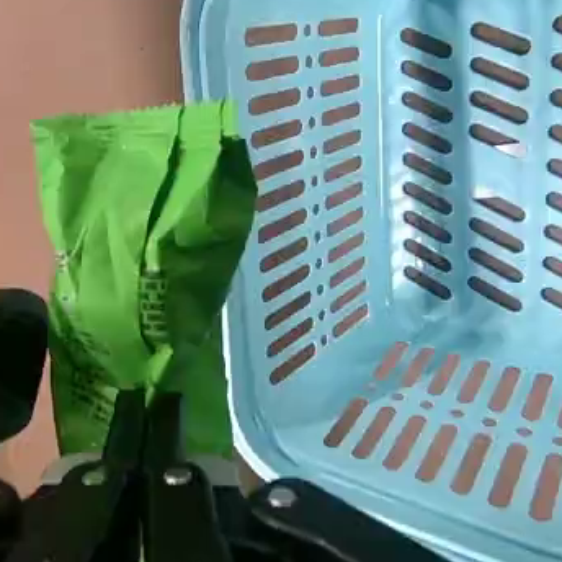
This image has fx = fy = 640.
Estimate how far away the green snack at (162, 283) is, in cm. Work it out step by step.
Real size ≈ 4.2 cm
Endpoints: (51, 292), (228, 278)
Apparent size = √((228 − 51)² + (292 − 278)²) = 178 px
Distance = focal length × real size / apparent size = 640 × 4.2 / 178 = 15.1 cm
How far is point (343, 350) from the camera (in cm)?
45.2
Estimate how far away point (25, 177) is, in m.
0.761
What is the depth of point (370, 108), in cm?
45.0
